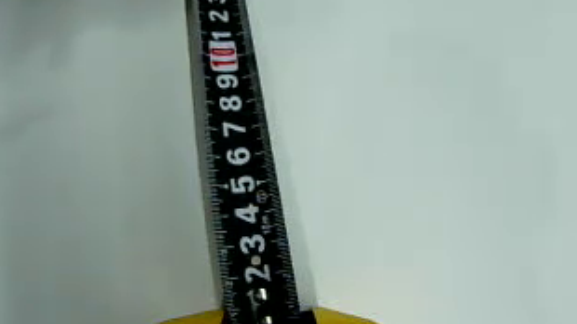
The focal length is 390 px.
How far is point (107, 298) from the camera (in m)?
0.127
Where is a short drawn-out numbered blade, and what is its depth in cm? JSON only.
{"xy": [246, 216], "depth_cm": 11.7}
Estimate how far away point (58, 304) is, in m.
0.126
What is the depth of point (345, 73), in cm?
15.6
